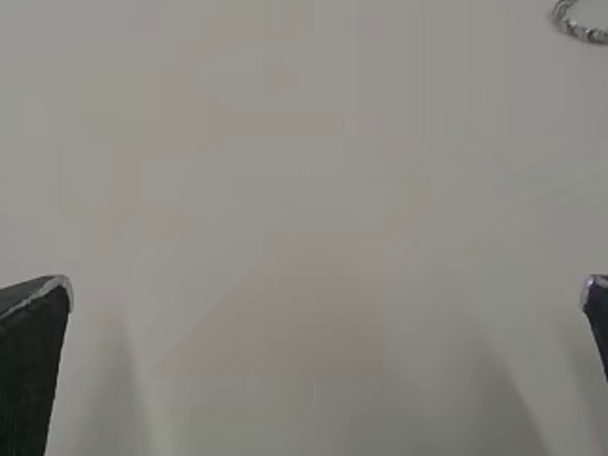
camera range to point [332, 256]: 13.6 centimetres
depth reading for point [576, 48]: 17.0 centimetres
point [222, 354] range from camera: 12.6 centimetres
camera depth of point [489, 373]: 12.3 centimetres
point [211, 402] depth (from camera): 12.1 centimetres
